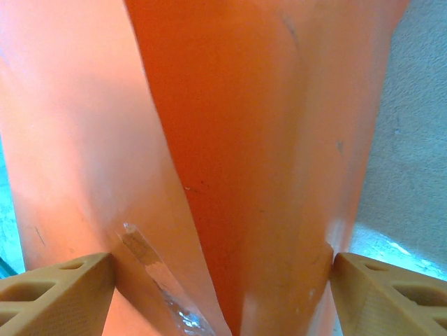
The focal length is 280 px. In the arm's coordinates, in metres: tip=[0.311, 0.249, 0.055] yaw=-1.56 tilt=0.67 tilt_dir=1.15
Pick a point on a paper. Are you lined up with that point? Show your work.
Paper: at (251, 140)
Spot straight below the gripper: (223, 266)
Gap right in the image ≈ 0.018 m
Gap up in the image ≈ 0.045 m
Image right, in the arm's axes = (cos(yaw), sin(yaw)) = (cos(-1.56), sin(-1.56)) = (0.011, -1.000)
Image up, in the arm's axes = (-sin(yaw), cos(yaw)) = (1.000, 0.011)
Move = gap right × image right + gap up × image up = 0.018 × (0.011, -1.000) + 0.045 × (1.000, 0.011) = (0.045, -0.018) m
Goal = tip + move = (0.311, 0.249) + (0.045, -0.018) = (0.356, 0.231) m
Distance to move = √(0.045² + (-0.018)²) = 0.048 m
Lined up (within 0.02 m)? 0.048 ≥ 0.02, so no
